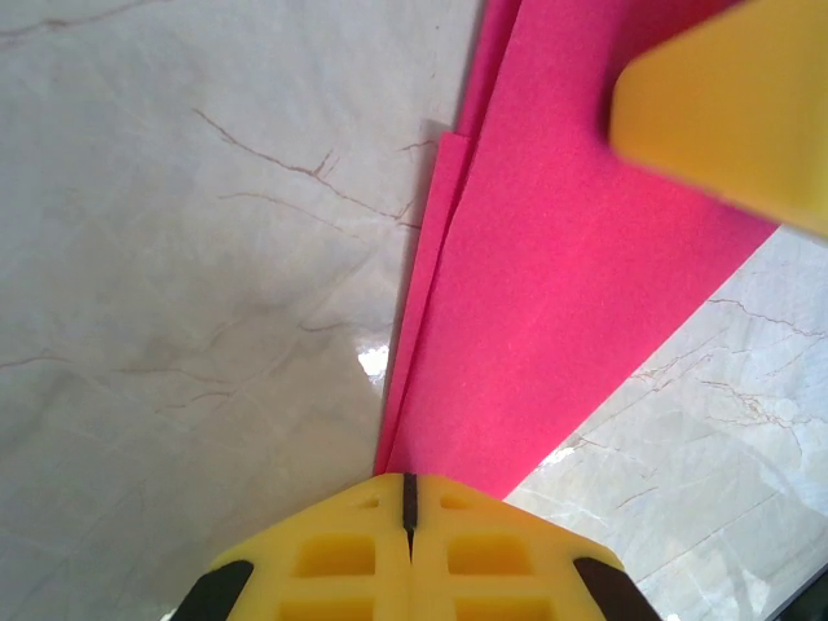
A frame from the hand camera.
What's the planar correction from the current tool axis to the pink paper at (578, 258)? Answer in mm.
right: 33 millimeters; up: 38 millimeters
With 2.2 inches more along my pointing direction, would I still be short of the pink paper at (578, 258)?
no
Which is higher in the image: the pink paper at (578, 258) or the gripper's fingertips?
the pink paper at (578, 258)
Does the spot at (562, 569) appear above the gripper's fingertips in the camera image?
no
